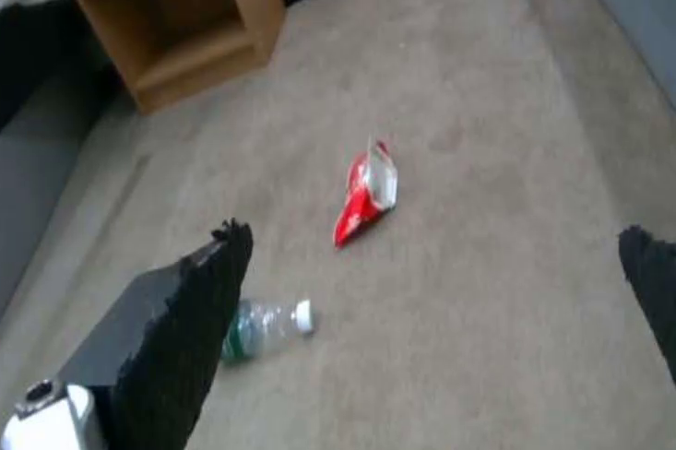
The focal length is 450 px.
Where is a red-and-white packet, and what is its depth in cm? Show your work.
Pixel: (373, 178)
Edges: (346, 191), (395, 202)
Size in pixels = √((395 - 346)² + (202 - 191)²) = 50 px
Physical size ≈ 7.9 cm
Distance from the camera = focal length × physical size / size in pixels = 450 × 7.9 / 50 = 71.1 cm
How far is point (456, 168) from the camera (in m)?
0.72
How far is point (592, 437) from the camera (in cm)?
42.5
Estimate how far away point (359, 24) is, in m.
1.18
